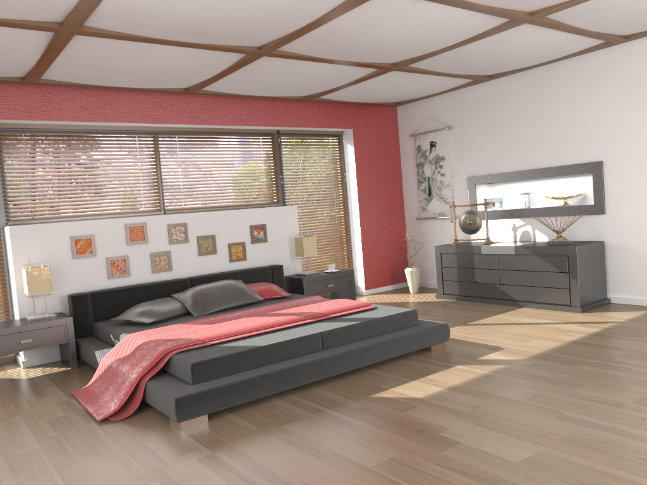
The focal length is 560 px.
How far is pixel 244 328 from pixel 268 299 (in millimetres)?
1466

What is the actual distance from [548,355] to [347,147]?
158 inches

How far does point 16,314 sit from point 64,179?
4.24ft

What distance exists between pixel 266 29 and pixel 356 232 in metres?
3.75

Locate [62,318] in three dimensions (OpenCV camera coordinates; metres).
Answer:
(-2.10, 0.61, 4.50)

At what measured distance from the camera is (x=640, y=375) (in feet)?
10.8

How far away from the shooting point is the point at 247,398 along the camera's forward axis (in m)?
3.23

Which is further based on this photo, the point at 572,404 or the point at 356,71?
the point at 356,71

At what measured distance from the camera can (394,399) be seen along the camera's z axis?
10.6 ft

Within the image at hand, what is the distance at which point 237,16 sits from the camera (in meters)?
3.37

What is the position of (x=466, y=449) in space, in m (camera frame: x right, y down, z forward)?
(0.64, 0.93, 2.50)

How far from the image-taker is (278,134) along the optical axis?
21.7 feet

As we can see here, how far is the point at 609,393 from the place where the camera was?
3.05m

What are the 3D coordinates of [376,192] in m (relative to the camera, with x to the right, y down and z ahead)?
(0.68, -0.65, 7.24)

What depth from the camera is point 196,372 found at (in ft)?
10.5

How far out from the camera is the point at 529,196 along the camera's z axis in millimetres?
6243

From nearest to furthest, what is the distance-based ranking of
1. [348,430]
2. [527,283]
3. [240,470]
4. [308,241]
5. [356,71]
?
[240,470], [348,430], [356,71], [527,283], [308,241]

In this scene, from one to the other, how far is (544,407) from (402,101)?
4802mm

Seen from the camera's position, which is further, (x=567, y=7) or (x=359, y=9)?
(x=567, y=7)

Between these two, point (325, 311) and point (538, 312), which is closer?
point (325, 311)

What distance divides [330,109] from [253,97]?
4.00ft

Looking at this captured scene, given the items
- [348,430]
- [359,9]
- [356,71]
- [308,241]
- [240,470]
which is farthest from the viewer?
[308,241]

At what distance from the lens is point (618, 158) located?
5237mm
